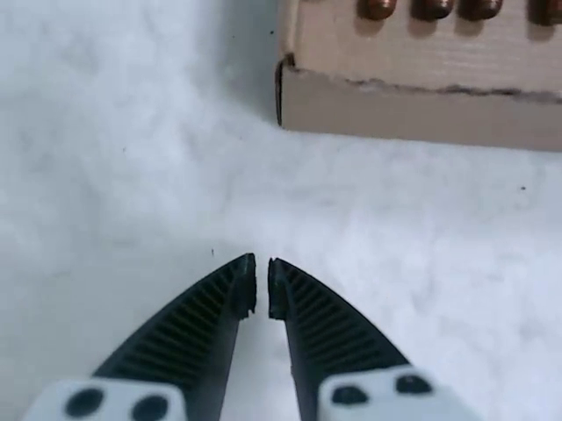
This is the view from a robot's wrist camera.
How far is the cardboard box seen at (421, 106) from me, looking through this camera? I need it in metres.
0.106 m.
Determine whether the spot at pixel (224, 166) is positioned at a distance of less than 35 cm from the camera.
Yes.
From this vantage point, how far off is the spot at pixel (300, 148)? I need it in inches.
5.6 in.
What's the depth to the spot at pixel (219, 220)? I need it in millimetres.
139 mm.
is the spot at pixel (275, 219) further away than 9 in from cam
No.
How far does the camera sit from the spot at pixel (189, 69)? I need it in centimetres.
14.4 cm.
